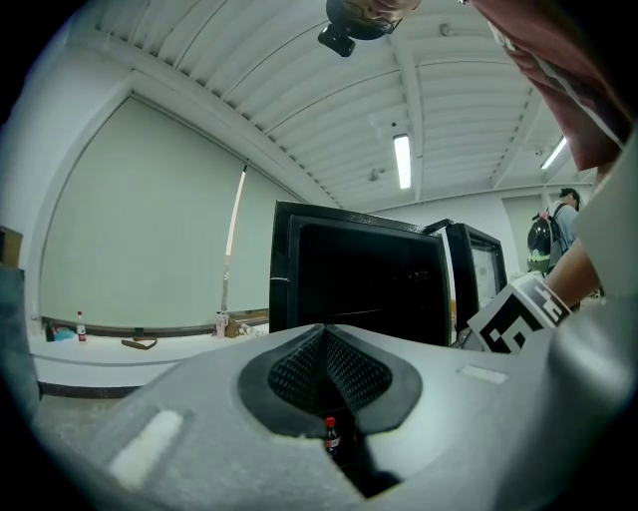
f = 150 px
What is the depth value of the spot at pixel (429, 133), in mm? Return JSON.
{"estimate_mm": 1455}

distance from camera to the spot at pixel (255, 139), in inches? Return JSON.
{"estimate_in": 61.2}

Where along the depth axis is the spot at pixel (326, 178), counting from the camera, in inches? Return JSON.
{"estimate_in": 102.8}

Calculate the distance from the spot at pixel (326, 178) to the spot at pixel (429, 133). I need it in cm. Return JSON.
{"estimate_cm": 180.6}

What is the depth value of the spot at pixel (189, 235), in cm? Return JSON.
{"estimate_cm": 116.1}

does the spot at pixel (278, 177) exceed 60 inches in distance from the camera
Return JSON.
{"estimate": true}

